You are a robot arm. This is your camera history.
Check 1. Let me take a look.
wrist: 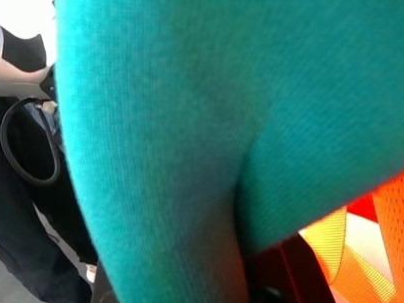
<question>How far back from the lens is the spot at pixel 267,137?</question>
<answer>Around 5.5 centimetres.</answer>
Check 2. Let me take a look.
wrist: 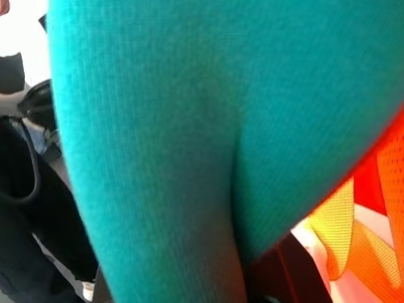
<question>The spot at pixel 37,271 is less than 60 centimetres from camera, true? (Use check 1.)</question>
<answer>No.</answer>
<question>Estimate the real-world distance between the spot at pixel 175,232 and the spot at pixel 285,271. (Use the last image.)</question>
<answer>Close to 2.7 centimetres.</answer>
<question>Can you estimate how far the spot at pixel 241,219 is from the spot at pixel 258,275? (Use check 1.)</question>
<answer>Around 1.3 centimetres, point to point.</answer>
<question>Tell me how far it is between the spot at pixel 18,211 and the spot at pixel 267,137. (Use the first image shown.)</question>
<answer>The distance is about 85.1 centimetres.</answer>
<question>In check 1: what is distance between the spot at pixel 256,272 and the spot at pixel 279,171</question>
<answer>~2.0 centimetres</answer>
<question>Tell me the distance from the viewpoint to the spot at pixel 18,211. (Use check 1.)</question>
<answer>The spot at pixel 18,211 sits about 79.8 centimetres away.</answer>
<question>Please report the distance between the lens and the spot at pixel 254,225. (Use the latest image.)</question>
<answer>I'd say 5.9 centimetres.</answer>
